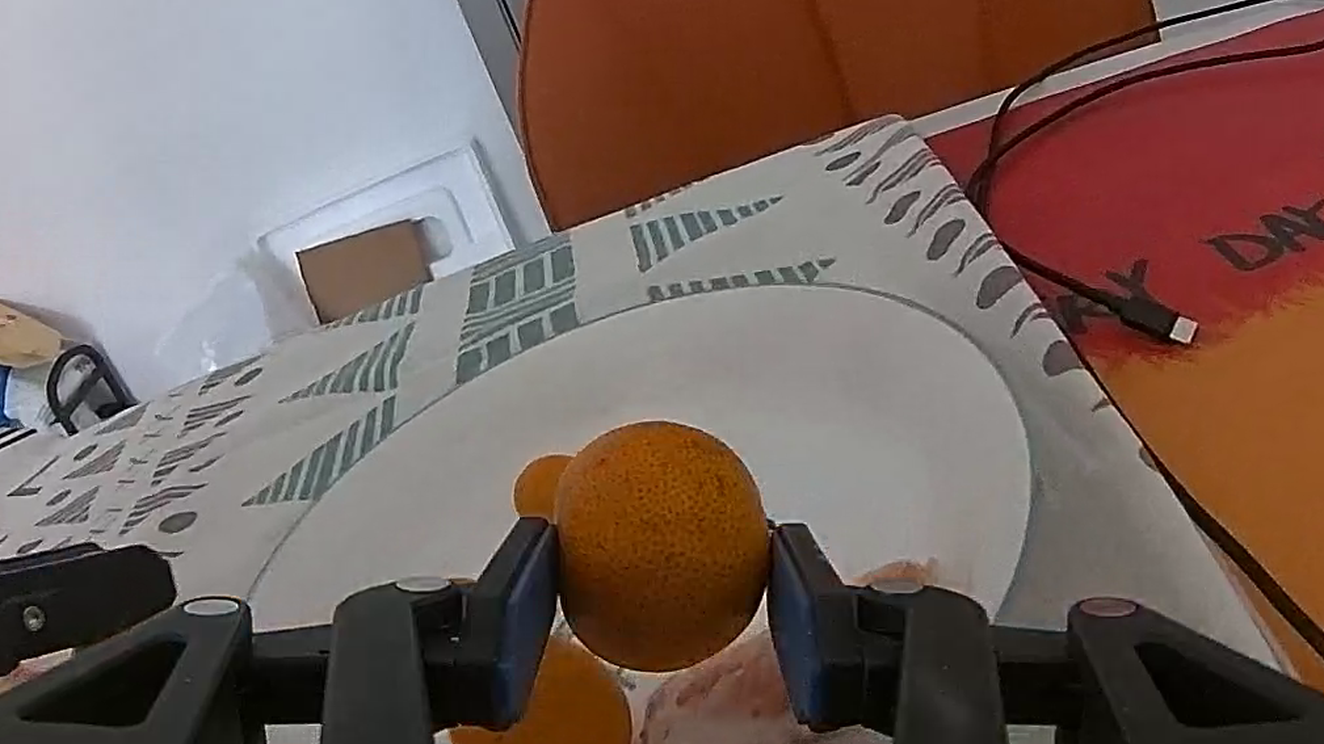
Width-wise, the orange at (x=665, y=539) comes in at 1.1 in.
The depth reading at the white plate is 9.5 in.
